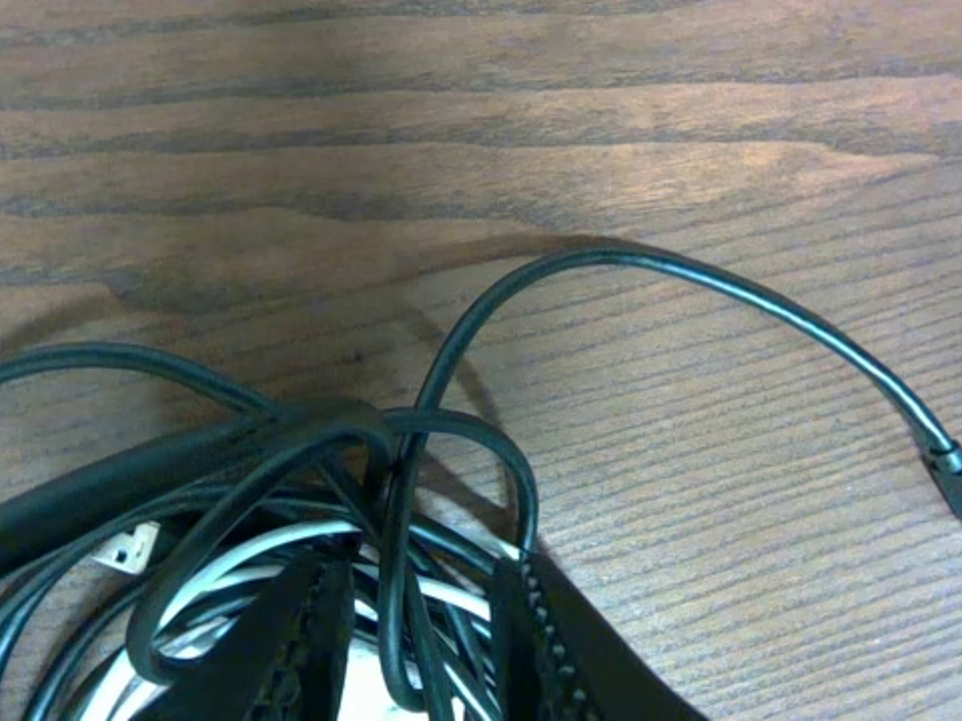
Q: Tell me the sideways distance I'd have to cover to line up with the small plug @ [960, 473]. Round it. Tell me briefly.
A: Relative to the jaws, the side-to-side position of the small plug @ [960, 473] is 14 cm right.
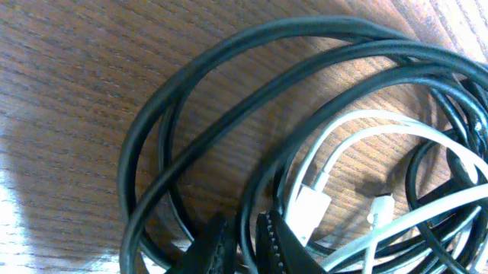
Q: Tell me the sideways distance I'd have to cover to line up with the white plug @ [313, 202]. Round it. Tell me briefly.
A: Relative to the jaws, the side-to-side position of the white plug @ [313, 202] is 3 cm right.
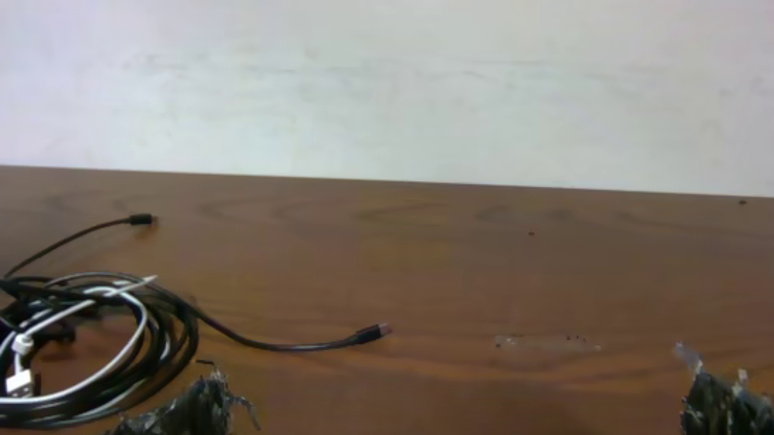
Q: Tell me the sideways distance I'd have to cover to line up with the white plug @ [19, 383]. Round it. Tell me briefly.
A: Relative to the jaws, the side-to-side position of the white plug @ [19, 383] is 28 cm left.
